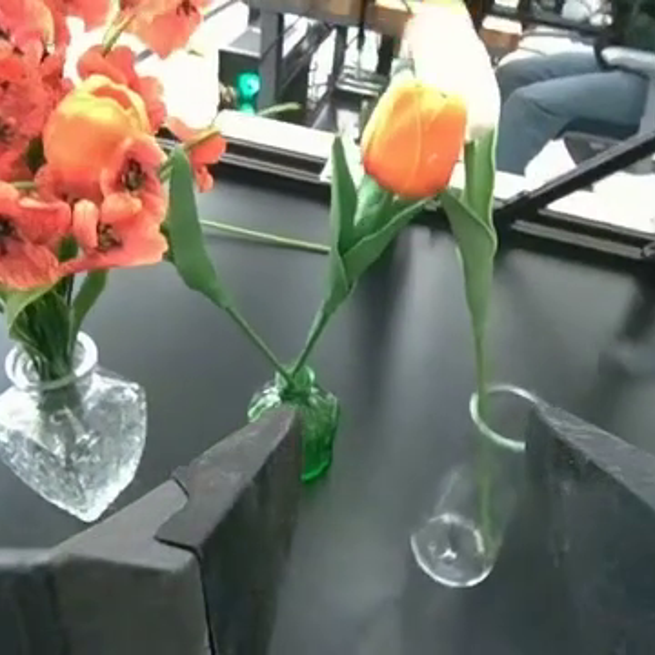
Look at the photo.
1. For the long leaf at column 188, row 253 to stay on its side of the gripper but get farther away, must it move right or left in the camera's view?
left
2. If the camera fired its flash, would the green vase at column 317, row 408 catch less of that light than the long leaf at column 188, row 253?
yes
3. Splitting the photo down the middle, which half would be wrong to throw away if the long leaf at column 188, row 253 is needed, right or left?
left
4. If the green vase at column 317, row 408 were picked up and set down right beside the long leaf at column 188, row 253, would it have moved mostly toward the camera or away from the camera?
toward the camera
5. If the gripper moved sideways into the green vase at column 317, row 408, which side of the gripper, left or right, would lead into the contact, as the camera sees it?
left
